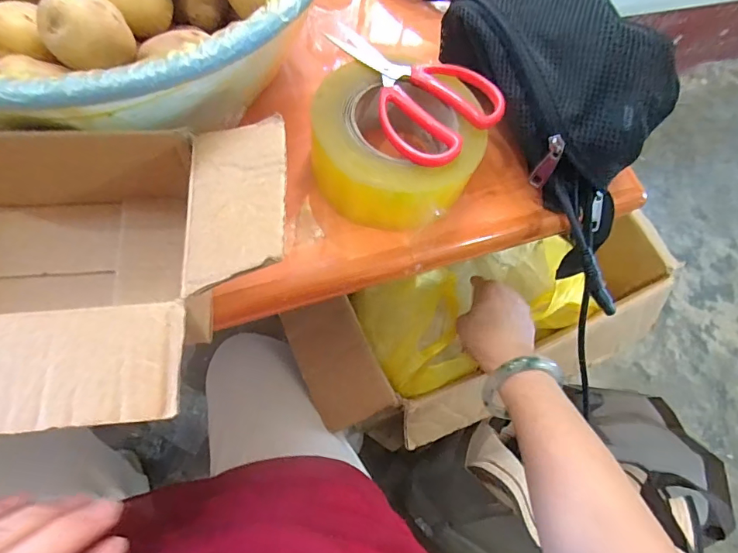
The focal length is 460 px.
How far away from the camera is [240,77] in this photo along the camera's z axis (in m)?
0.316

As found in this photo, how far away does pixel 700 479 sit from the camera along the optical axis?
59.7 centimetres

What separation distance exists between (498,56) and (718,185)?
4.339 ft

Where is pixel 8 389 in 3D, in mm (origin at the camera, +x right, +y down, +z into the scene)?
(-157, 49, 200)

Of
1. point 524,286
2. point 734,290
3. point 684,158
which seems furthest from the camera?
point 684,158

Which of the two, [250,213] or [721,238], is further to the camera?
[721,238]

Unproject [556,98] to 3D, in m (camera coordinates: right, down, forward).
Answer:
(0.134, -0.127, 0.329)

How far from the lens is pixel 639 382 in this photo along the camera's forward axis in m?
1.045

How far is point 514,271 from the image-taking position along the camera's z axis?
22.90 inches

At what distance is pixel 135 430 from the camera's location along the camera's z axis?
0.884 metres

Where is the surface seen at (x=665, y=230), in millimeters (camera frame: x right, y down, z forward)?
(792, -123, 1232)

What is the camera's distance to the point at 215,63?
9.72 inches

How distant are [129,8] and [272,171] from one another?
167 millimetres

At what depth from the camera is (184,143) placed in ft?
0.910

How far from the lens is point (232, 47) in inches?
9.83

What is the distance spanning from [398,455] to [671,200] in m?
1.010

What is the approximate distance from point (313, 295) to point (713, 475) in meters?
0.591

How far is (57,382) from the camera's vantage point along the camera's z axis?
8.03 inches

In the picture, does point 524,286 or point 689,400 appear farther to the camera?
point 689,400

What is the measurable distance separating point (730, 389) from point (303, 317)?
42.75 inches

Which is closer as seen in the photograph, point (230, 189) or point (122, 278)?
point (230, 189)

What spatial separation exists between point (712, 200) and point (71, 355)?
156.8 cm

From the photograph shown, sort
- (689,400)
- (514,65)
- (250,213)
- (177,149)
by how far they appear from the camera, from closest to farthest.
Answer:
(250,213) < (177,149) < (514,65) < (689,400)
